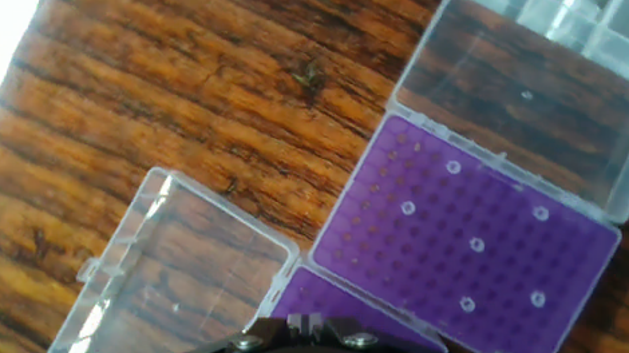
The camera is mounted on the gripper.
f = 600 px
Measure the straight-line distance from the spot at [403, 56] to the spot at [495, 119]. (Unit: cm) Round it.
6cm
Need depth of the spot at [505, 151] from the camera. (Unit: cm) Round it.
32cm
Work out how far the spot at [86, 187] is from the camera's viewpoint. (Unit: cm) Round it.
33cm
